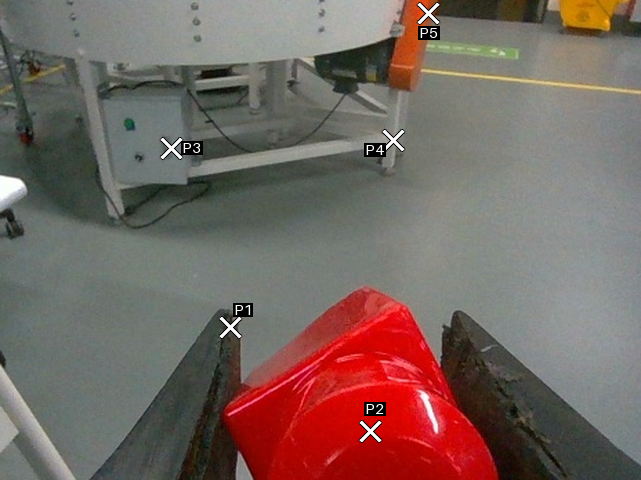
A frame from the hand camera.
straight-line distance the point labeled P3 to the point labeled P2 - 1.88 metres
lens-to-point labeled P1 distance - 0.09 metres
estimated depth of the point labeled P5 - 1.97 metres
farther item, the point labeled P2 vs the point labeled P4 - the point labeled P4
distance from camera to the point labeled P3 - 1.84 metres
